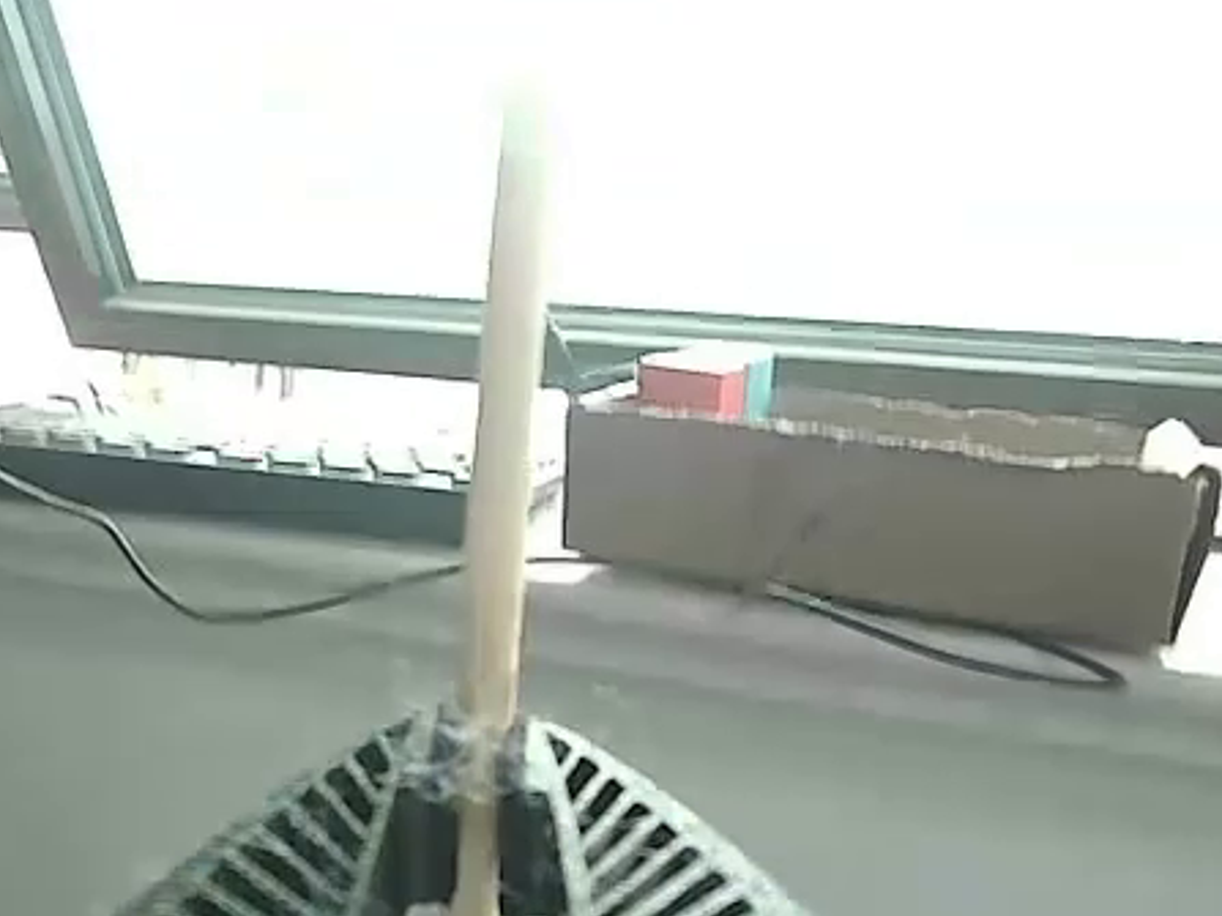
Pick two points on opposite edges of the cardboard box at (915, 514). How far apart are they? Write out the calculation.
Actual size ≈ 18.2 cm
Endpoints: (566, 483), (1209, 541)
Size in the image = √((1209 − 566)² + (541 − 483)²) = 646 px
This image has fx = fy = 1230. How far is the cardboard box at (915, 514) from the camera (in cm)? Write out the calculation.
Distance = focal length × actual size / size in the image = 1230 × 18.2 / 646 = 34.7 cm
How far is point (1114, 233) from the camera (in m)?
0.675
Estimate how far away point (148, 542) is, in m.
0.436
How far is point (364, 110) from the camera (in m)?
0.784
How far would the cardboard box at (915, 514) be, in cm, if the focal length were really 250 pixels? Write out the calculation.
Distance = focal length × actual size / size in the image = 250 × 18.2 / 646 = 7.0 cm
